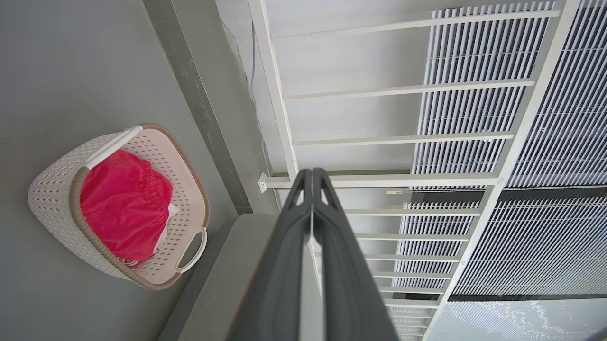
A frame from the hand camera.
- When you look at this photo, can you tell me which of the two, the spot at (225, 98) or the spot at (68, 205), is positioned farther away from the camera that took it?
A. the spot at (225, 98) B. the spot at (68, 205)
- A
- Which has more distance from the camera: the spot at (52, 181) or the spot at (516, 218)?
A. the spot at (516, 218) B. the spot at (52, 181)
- A
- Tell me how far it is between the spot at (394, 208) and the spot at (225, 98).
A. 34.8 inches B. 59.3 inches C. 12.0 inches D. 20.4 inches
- A
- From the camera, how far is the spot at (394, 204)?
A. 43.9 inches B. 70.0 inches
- A
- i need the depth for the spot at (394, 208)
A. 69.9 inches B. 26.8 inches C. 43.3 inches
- C
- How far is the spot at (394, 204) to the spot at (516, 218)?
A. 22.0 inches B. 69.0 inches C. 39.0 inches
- A
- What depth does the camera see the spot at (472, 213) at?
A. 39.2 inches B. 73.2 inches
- A
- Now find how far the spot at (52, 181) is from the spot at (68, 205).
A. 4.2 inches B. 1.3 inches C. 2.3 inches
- C
